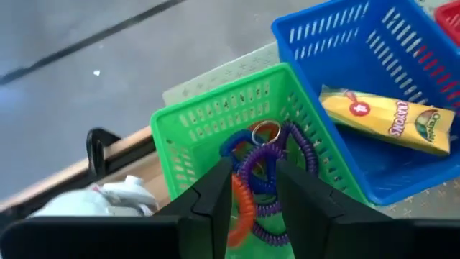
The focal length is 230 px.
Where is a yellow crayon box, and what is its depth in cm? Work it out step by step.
Position in the image: (388, 122)
Edges: (381, 140), (390, 97)
Apparent size = √((390 − 381)² + (140 − 97)²) = 44 px
Physical size ≈ 3.6 cm
Distance from the camera = focal length × physical size ÷ apparent size = 230 × 3.6 ÷ 44 = 18.8 cm
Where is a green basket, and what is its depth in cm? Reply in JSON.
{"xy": [208, 126], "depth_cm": 19.9}
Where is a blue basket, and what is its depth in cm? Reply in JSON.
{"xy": [359, 43], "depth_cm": 22.8}
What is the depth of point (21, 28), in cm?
172.6
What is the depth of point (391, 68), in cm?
21.5
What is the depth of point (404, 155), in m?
0.191
